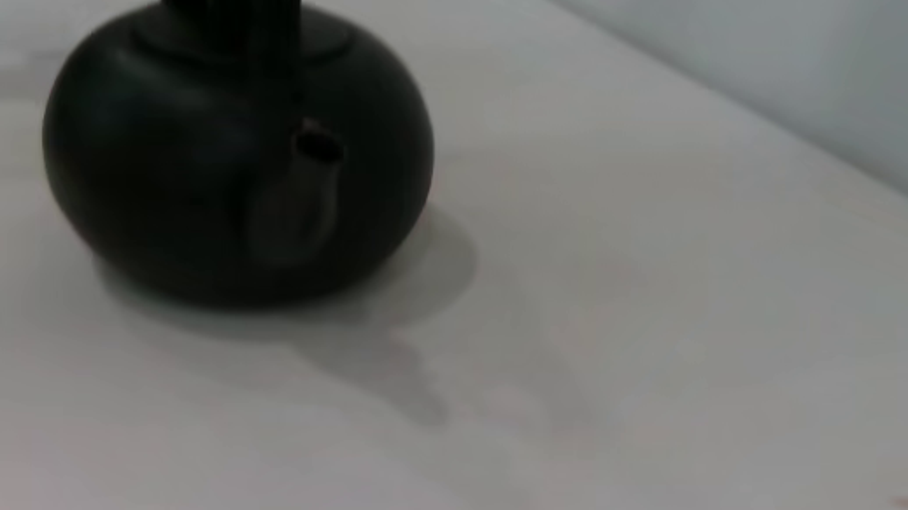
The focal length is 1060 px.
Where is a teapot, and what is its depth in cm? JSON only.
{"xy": [239, 146], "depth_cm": 31.5}
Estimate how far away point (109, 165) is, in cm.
32.7
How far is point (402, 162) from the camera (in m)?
0.352
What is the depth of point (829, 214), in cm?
46.6
